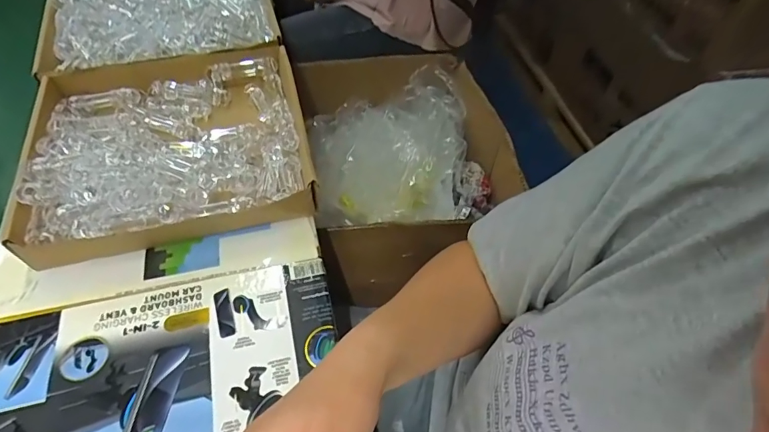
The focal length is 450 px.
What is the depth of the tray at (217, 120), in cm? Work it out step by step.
Endpoints: (0, 232), (314, 169)
Real size ≈ 38.8 cm
Apparent size = sqrt((314 - 0)^2 + (232 - 169)^2) = 320 px
Depth = focal length * real size / apparent size = 450 * 38.8 / 320 = 54.6 cm
